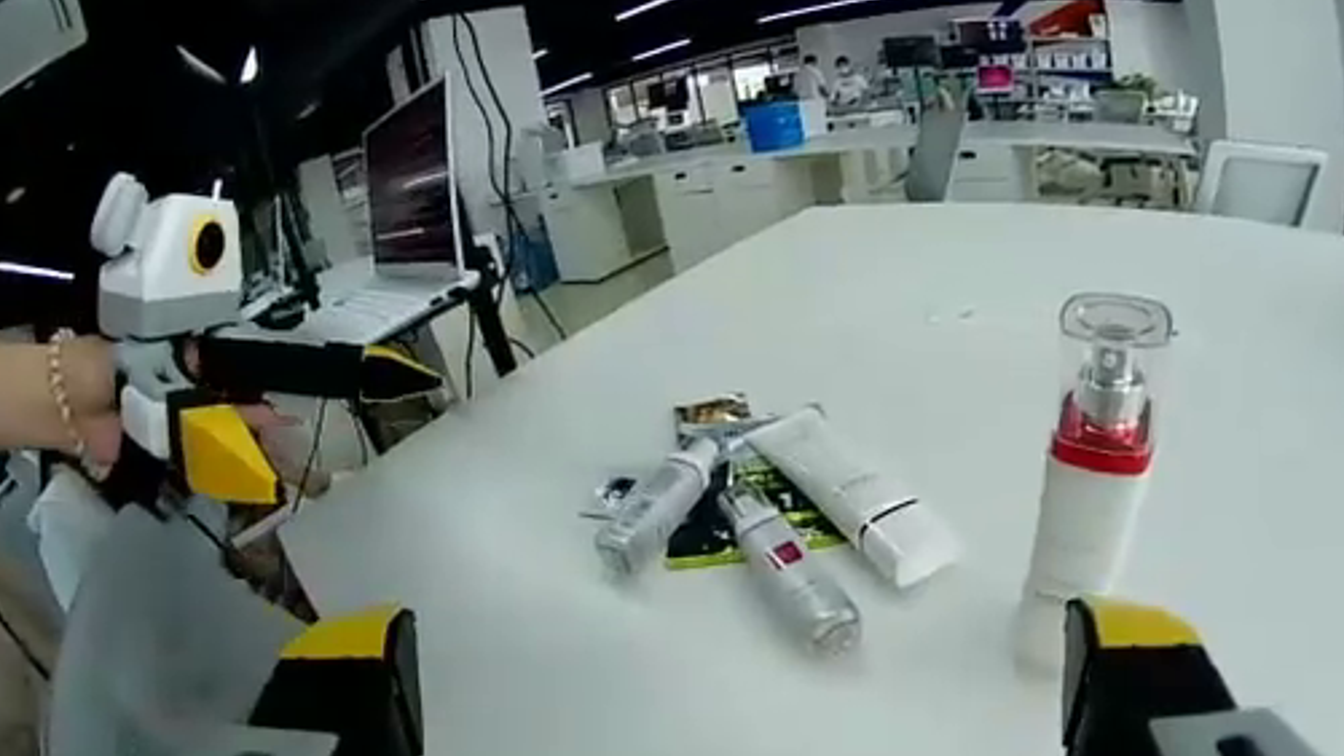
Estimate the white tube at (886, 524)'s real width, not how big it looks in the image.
1.6 inches
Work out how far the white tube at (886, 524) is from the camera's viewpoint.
11.1 inches
